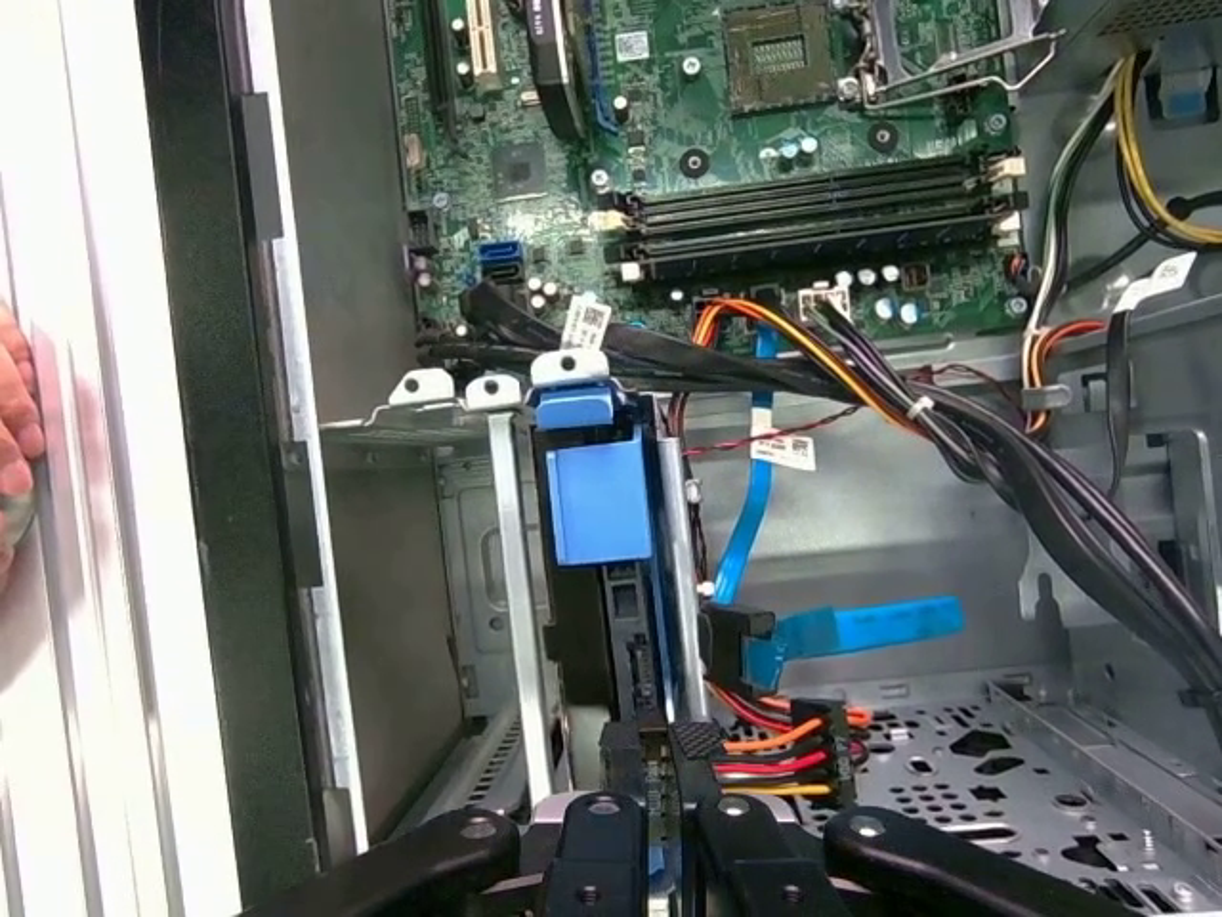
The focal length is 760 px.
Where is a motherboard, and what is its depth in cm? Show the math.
Pixel: (655, 157)
Opposite edges: (405, 170), (1020, 170)
Span in pixels = 1020 − 405 = 615 px
Physical span ≈ 24.0 cm
Depth = focal length × physical span ÷ span in pixels = 760 × 24.0 ÷ 615 = 29.7 cm
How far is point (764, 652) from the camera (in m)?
0.18
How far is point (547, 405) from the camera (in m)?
0.17
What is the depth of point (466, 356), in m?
0.27
